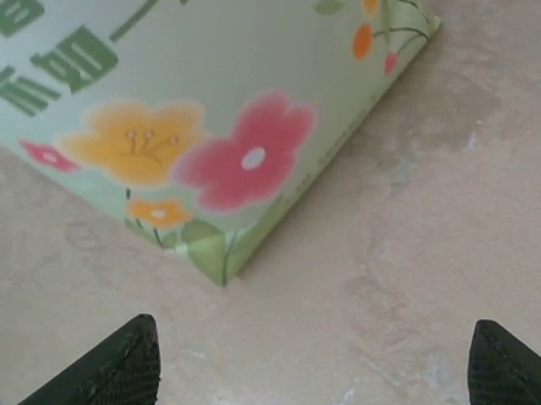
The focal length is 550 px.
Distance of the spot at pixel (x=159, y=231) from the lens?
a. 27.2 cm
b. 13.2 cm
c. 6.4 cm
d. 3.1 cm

a

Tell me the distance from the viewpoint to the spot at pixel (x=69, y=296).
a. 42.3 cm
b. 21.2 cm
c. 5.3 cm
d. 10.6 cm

a

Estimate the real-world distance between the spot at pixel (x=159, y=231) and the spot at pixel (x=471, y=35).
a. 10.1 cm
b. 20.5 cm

b

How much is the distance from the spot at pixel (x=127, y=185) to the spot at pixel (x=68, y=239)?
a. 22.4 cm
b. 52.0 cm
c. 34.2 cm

a

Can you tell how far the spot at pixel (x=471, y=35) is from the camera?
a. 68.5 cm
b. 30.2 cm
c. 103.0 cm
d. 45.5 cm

b

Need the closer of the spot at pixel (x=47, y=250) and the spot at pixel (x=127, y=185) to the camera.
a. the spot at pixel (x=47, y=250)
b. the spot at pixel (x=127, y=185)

b

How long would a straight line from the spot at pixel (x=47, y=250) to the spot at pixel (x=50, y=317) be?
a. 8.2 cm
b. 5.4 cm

b

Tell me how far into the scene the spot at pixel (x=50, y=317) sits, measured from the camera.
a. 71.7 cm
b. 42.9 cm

b

